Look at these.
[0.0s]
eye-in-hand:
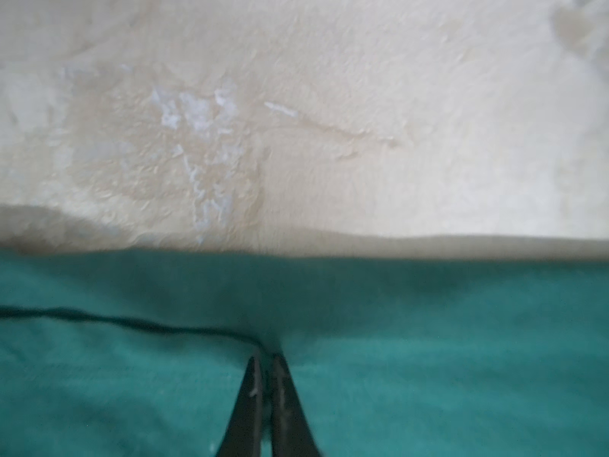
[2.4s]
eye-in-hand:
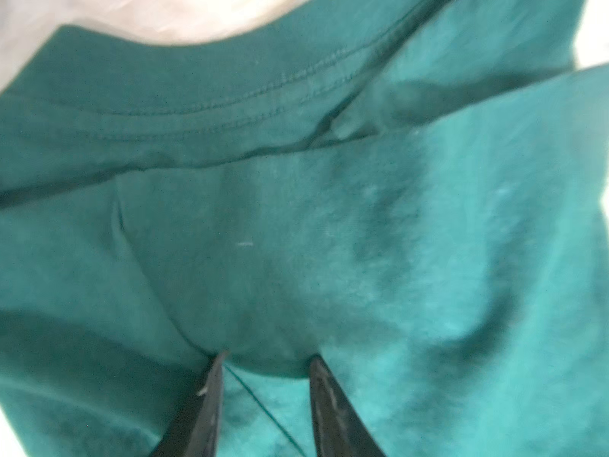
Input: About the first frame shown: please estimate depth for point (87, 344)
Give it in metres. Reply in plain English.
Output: The scene depth at point (87, 344) is 0.089 m.
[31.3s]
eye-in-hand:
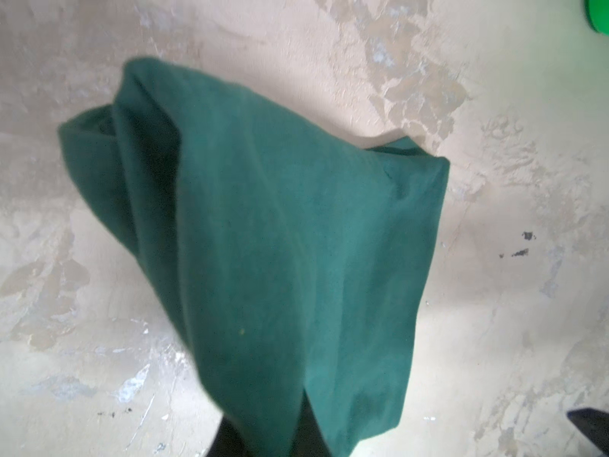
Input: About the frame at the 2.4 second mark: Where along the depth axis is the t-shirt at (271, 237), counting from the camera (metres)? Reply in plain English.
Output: From the look of it, the t-shirt at (271, 237) is 0.095 m from the camera.
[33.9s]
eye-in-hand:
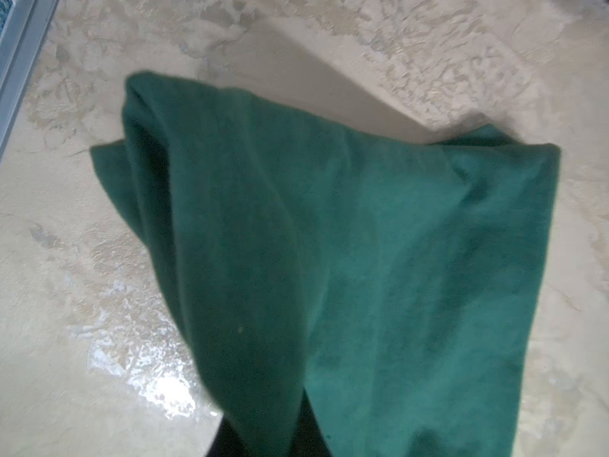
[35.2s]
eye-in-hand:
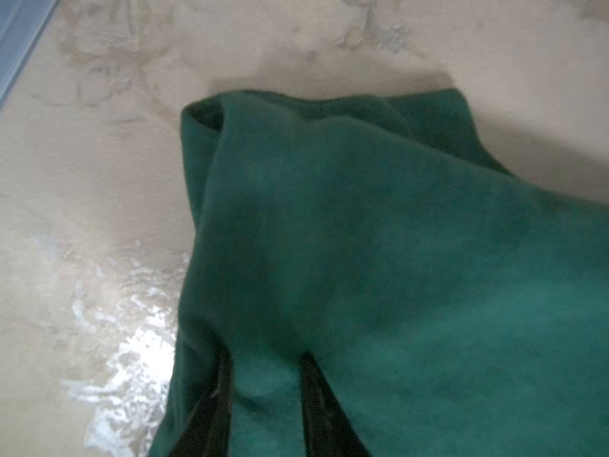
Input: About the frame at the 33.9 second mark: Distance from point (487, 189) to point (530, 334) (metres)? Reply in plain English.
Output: In the real scene, point (530, 334) and point (487, 189) are separated by 0.110 m, point to point.
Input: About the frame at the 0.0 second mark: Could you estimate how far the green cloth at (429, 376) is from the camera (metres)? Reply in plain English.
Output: The green cloth at (429, 376) lies at roughly 0.105 m from the camera.
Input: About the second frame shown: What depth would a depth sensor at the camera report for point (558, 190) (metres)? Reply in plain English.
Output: Looking through the camera, point (558, 190) is about 0.106 m away.
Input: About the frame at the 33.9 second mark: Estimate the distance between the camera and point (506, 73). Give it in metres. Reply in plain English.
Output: The distance between the lens and point (506, 73) is 0.195 m.
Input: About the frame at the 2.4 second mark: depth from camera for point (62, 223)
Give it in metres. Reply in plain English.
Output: The distance between the lens and point (62, 223) is 0.077 m.
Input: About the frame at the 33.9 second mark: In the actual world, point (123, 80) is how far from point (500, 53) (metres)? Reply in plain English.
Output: The Euclidean distance from point (123, 80) to point (500, 53) measures 0.249 m.
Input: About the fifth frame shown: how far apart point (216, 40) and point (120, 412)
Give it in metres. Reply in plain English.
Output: In the real scene, point (216, 40) and point (120, 412) are separated by 0.144 m, point to point.
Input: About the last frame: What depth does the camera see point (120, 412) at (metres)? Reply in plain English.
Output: In camera coordinates, point (120, 412) has a depth of 0.098 m.
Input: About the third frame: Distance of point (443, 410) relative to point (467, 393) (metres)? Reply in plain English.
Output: The distance from point (467, 393) to point (443, 410) is 0.032 m.
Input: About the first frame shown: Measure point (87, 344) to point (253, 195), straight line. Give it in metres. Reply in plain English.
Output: A string stretched from point (87, 344) to point (253, 195) would measure 0.085 m.
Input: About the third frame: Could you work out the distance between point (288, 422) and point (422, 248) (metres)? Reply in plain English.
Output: From point (288, 422) to point (422, 248) it is 0.211 m.
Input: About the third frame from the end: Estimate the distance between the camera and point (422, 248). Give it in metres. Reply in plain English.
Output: Point (422, 248) appears at a camera distance of 0.246 m.
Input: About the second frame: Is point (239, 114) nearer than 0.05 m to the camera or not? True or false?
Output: false
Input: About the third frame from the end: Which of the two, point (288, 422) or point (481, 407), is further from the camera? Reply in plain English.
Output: From the camera's viewpoint, the farther of point (288, 422) and point (481, 407) is point (481, 407).
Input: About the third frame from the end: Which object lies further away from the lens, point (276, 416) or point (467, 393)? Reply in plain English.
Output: Of the two, point (276, 416) and point (467, 393), the farther is point (467, 393).
